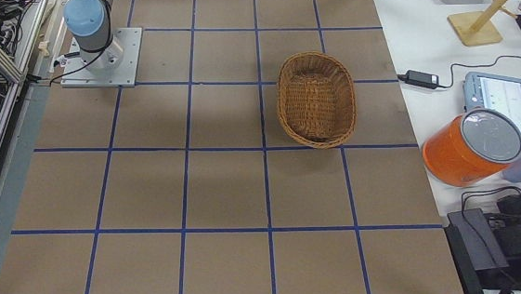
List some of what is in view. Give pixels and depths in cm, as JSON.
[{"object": "orange bucket with lid", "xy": [477, 146], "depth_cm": 91.9}, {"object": "wooden stand", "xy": [477, 28], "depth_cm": 136.6}, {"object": "woven wicker basket", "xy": [317, 100], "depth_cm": 112.6}, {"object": "black power adapter", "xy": [410, 76], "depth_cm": 126.3}]
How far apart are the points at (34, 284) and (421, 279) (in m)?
0.995
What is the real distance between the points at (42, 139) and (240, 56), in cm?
71.0
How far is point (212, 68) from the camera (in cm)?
121.7
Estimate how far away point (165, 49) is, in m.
1.259
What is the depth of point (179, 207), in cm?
97.8
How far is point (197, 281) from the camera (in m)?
0.887
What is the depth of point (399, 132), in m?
1.085
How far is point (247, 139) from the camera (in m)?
1.081
